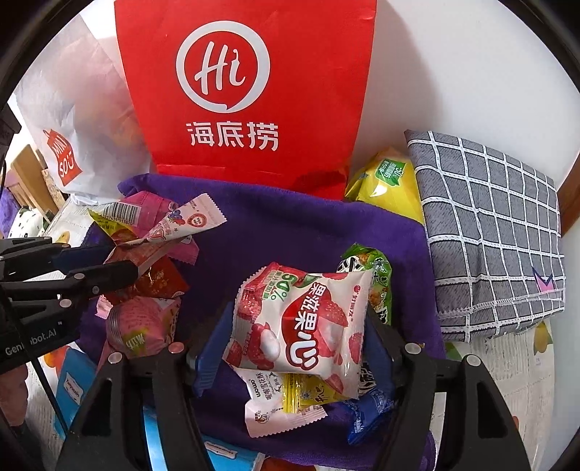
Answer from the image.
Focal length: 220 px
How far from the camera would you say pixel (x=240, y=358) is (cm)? 10.3 cm
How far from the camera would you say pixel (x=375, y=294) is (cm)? 13.4 cm
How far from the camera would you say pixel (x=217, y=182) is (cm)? 21.8 cm
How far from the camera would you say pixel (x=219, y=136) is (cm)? 17.8 cm
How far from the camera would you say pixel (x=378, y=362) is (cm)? 7.4 cm
